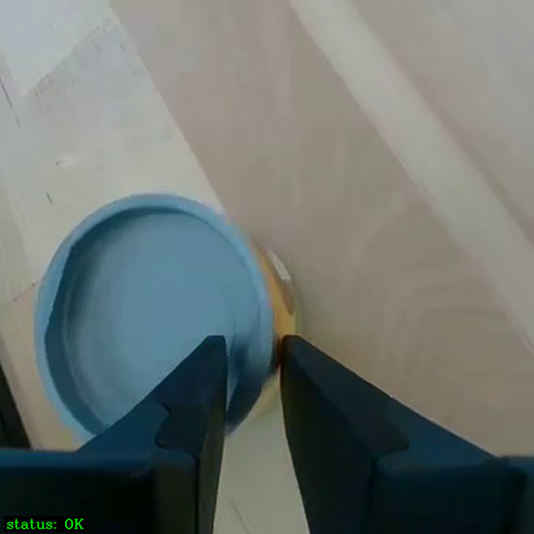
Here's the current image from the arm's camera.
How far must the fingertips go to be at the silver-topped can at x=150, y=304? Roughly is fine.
0.03m
